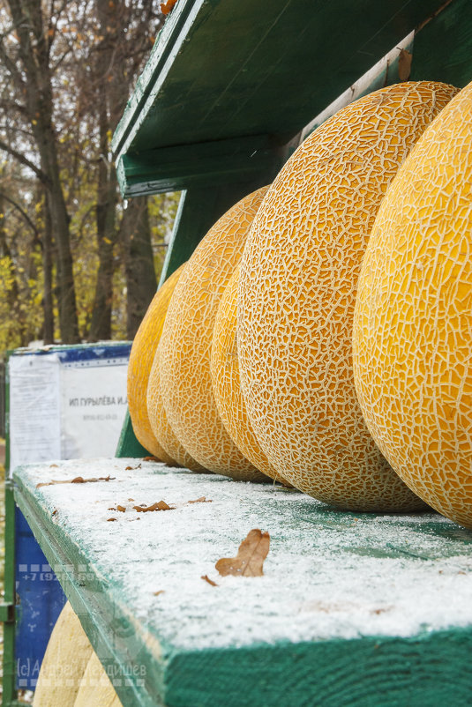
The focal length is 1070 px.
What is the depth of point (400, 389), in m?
0.92
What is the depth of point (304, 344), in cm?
103.4
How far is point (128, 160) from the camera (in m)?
1.60
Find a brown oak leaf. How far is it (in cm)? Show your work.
Location: (78, 480)
Endpoints: (36, 485), (116, 477)
Size in the image = sqrt((116 - 36)^2 + (485 - 477)^2) = 80 px
True size ≈ 9.4 cm
Depth = focal length * true size / size in the image = 1070 * 9.4 / 80 = 125.7 cm
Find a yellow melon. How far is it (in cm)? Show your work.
Location: (323, 297)
Endpoints: (298, 487), (348, 107)
Size in the image = sqrt((348 - 298)^2 + (487 - 107)^2) = 383 px
True size ≈ 37.3 cm
Depth = focal length * true size / size in the image = 1070 * 37.3 / 383 = 104.2 cm
